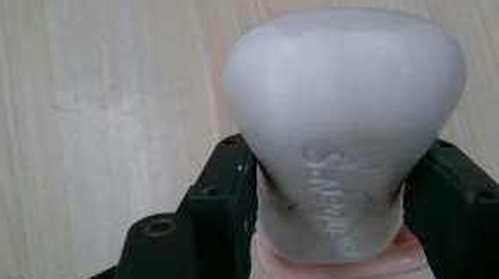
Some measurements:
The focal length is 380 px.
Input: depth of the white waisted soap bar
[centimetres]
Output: 7 centimetres
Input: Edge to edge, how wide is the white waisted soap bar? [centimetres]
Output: 4 centimetres
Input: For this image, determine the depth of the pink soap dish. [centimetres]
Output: 16 centimetres
